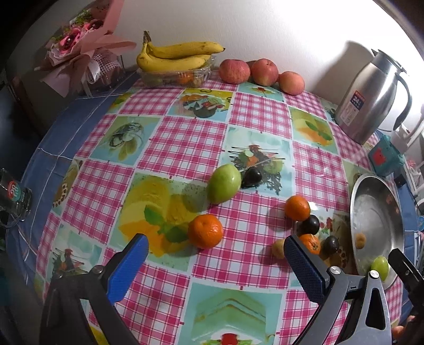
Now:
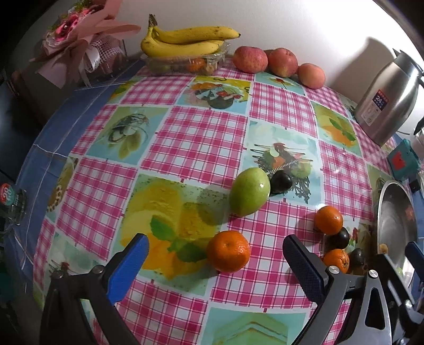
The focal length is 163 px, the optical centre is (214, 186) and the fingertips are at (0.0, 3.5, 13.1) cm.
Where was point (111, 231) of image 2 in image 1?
[111, 219]
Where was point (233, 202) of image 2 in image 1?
[209, 192]
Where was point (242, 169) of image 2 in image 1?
[219, 167]
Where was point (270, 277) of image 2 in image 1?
[244, 257]
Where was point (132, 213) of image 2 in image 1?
[129, 204]
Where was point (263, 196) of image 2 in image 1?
[233, 187]
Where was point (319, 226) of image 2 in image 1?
[288, 213]
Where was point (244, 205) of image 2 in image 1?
[217, 194]
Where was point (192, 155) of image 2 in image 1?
[179, 156]
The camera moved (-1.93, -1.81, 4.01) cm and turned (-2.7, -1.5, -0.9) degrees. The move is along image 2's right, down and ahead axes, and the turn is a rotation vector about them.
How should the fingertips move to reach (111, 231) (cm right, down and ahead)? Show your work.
Match in image 1: (111, 219)
Lens distortion: too large to triangulate
Depth: about 16.1 cm
Right of the camera: about -12.3 cm
Down from the camera: about 5.3 cm
From the fingertips = (right, down, depth) - fingertips = (-12.3, 5.3, 16.1) - (0.0, 3.5, 13.1) = (-12.3, 1.8, 3.0) cm
Between the fingers? no
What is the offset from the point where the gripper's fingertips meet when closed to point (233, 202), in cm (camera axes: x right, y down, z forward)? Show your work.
Match in image 1: (209, 192)
Lens distortion: small
With the camera's turn undone = (209, 192) rotated by (2.7, 1.5, 0.9) degrees = (213, 184)
Parallax in x = 213 - 233 = -20 px
Pixels from centre = 213 - 214 = -1 px
Depth = (focal length * move right - pixels from centre * move ahead) / parallax = (163 * (-1.93) - (-1) * 4.01) / (-20) = (-314.59 - (-4.01)) / (-20) = -310.58 / (-20) = 15.5 cm
Right of the camera = (x - centre x) * depth / focal length = (233 - 214) * 15.5 / 163 = 1.8 cm
Down from the camera = (y - centre y) * depth / focal length = (202 - 186) * 15.5 / 163 = 1.5 cm
From the fingertips = (right, down, depth) - fingertips = (1.8, 1.5, 15.5) - (0.0, 3.5, 13.1) = (1.8, -2.0, 2.4) cm
Between the fingers? no
